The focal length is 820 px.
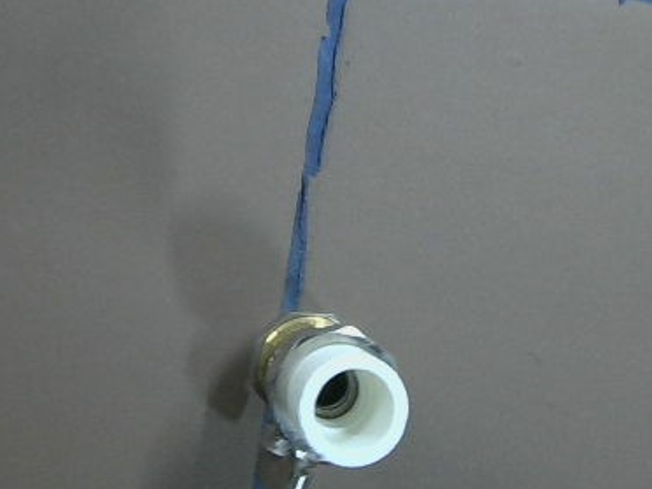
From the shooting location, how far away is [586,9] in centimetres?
35.2

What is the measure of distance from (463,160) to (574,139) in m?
0.051

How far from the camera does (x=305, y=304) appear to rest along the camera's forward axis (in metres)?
0.329

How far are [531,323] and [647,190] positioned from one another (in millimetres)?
79

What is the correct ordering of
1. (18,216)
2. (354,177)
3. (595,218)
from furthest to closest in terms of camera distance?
(595,218) → (354,177) → (18,216)

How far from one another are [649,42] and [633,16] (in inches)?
0.53

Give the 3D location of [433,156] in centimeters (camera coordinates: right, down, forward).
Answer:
(4.5, -3.7, 33.9)

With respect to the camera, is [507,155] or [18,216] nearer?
[18,216]

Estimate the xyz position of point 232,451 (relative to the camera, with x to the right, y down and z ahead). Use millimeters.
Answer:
(-37, 81, 324)

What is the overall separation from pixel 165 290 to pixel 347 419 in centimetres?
10.3

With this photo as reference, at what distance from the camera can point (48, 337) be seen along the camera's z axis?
1.012ft

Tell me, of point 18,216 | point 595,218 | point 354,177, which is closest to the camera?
point 18,216

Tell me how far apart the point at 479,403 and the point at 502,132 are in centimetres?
11.4

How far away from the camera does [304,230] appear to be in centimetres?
32.8

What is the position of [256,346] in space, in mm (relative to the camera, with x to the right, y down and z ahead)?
(-27, 39, 319)

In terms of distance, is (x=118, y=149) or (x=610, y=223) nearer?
(x=118, y=149)

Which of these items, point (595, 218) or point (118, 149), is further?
point (595, 218)

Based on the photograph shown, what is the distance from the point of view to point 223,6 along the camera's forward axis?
31.9cm

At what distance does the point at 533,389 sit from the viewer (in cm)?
35.1

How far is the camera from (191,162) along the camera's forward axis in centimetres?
31.8

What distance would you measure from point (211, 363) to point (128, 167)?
3.27 inches

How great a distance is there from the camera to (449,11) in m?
0.339

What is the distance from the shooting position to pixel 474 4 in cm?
34.1
